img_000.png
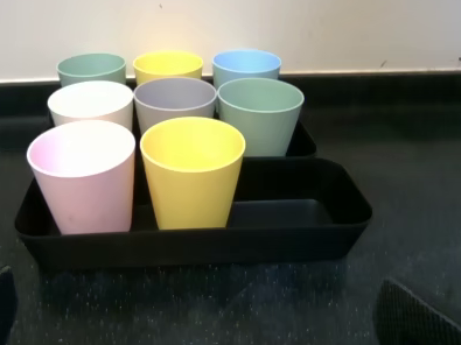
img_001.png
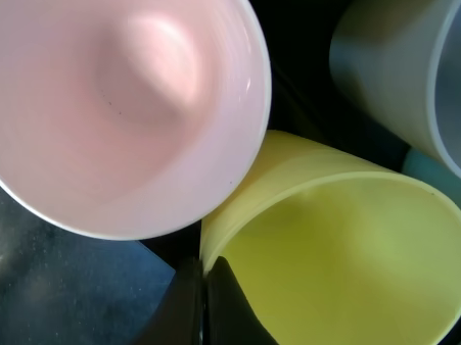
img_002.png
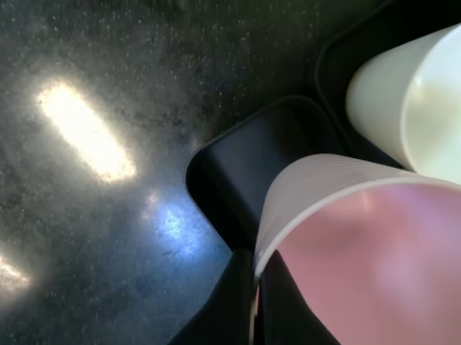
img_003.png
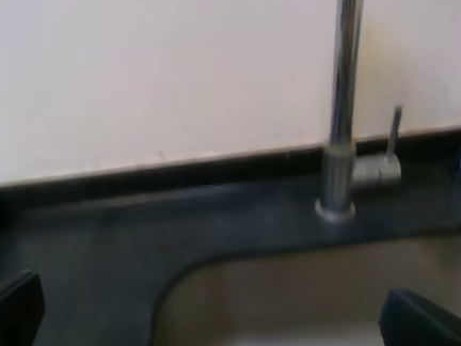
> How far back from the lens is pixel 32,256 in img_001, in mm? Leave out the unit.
178
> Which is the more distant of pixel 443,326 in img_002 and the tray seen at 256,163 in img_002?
tray seen at 256,163 in img_002
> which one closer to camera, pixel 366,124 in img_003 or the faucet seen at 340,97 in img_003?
faucet seen at 340,97 in img_003
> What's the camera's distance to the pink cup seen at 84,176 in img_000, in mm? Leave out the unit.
226
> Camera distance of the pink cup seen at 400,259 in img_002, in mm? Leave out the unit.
132
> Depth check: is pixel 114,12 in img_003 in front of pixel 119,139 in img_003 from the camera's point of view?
Yes
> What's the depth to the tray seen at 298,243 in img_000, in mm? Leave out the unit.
283
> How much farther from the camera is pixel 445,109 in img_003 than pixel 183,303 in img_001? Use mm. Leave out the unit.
464
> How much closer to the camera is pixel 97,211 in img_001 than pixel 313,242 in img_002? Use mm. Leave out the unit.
63
